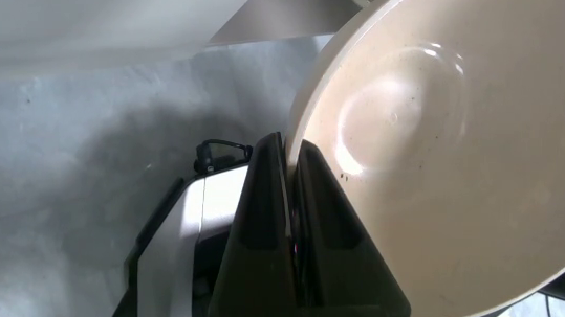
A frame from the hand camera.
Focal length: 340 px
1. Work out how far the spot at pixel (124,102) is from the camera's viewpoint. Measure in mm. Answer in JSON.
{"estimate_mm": 658}
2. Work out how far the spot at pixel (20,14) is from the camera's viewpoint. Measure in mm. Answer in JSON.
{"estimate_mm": 263}
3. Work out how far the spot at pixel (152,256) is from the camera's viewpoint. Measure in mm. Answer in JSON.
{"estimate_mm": 493}
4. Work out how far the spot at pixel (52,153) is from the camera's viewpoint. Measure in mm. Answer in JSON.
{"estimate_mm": 602}
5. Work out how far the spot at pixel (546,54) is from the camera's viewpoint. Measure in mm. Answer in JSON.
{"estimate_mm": 145}
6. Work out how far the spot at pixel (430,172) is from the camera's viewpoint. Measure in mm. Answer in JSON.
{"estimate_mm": 177}
